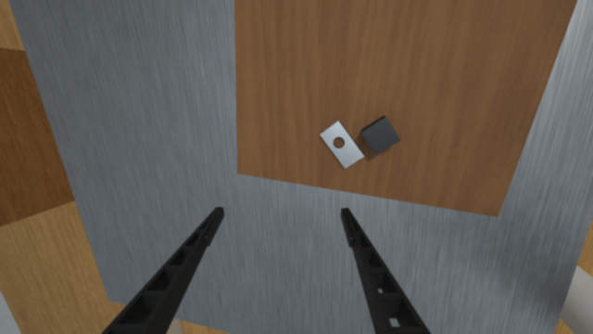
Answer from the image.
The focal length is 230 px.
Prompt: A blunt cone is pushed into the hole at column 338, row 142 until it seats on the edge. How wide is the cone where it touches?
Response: around 1.8 centimeters

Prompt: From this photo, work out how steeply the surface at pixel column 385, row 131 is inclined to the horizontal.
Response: around 0°

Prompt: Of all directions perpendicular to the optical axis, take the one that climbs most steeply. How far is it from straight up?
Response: around 67°

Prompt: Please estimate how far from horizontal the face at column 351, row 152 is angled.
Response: around 0°

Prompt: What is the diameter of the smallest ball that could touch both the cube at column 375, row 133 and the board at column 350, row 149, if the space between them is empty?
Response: around 1.7 centimeters

